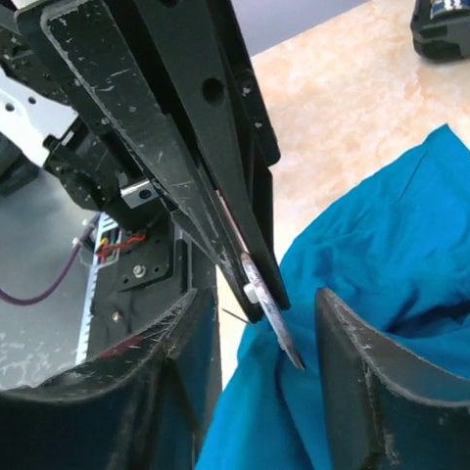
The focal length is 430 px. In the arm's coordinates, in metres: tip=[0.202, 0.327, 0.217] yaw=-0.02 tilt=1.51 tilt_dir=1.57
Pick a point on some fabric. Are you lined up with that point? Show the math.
Fabric: pixel (423, 247)
Where the gripper would land, going straight down: (261, 296)
Gap right in the picture ~ 0.064 m
Gap up in the picture ~ 0.127 m
Picture right, in the arm's axes = (cos(yaw), sin(yaw)) = (cos(-0.02), sin(-0.02)) = (1.000, -0.020)
Picture up, in the arm's axes = (-sin(yaw), cos(yaw)) = (0.020, 1.000)
Move = gap right * picture right + gap up * picture up = 0.064 * (1.000, -0.020) + 0.127 * (0.020, 1.000) = (0.067, 0.126) m
New position = tip + move = (0.202, 0.327) + (0.067, 0.126) = (0.269, 0.453) m
Distance to move = sqrt(0.067**2 + 0.126**2) = 0.143 m
Lined up (within 0.02 m)? 0.143 >= 0.02, so no
